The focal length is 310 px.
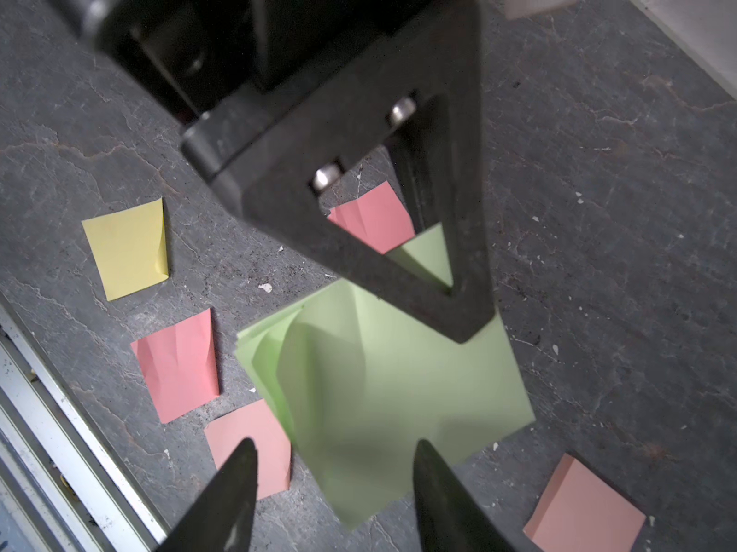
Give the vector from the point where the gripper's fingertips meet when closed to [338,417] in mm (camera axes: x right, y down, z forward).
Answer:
(-1, -10, 2)

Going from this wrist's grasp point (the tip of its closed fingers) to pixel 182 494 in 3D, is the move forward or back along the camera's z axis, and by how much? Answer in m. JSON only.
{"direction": "forward", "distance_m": 0.167}

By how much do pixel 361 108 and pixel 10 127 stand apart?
1.442ft

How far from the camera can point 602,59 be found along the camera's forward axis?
1.237ft

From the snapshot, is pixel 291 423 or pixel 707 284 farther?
pixel 707 284

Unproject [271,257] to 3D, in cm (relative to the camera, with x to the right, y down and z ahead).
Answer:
(-9.8, -1.7, 29.8)

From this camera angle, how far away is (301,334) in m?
0.089

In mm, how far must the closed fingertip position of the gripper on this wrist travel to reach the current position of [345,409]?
12

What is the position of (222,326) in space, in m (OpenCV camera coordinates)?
(-0.141, 0.045, 0.284)

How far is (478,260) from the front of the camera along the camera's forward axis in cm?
9.0

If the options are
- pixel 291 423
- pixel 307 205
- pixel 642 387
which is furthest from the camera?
pixel 642 387

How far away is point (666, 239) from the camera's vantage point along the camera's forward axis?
356 millimetres

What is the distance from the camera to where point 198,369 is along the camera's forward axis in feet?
0.885

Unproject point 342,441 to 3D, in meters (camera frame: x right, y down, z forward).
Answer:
(-0.009, 0.049, 0.099)

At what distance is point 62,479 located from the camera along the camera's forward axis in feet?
0.820

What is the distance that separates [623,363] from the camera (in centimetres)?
33.1

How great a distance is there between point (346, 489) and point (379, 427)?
0.93 inches

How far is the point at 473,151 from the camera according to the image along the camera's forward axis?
78 millimetres

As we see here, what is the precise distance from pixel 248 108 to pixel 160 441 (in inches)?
12.43

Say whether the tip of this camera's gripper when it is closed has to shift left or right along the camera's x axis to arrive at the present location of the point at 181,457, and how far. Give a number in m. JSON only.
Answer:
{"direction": "left", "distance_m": 0.161}

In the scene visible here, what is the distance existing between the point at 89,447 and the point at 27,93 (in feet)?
1.117

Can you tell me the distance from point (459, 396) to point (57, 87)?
0.458 m

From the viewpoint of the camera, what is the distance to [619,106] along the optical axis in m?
0.371

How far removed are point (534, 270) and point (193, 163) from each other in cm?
34.0

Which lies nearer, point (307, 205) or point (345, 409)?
point (307, 205)

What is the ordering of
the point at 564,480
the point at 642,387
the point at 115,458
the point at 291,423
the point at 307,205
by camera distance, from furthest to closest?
the point at 642,387 > the point at 564,480 > the point at 115,458 > the point at 291,423 > the point at 307,205

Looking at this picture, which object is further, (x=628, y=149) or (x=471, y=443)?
(x=628, y=149)
